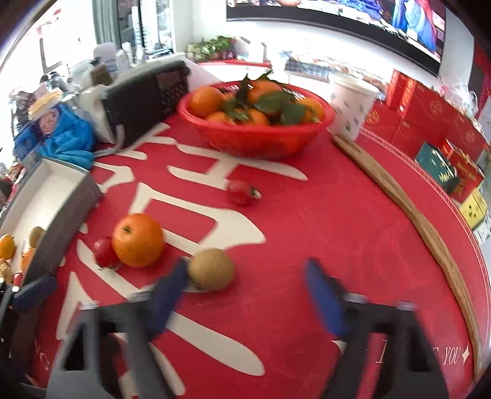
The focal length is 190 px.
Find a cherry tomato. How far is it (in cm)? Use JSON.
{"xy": [103, 252], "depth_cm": 10.4}
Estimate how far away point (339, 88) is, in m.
0.176
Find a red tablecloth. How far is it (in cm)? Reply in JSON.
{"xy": [322, 233], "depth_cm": 13.7}
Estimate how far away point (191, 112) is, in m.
0.176
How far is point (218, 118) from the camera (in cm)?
16.9
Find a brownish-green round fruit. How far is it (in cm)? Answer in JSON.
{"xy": [211, 269], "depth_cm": 10.0}
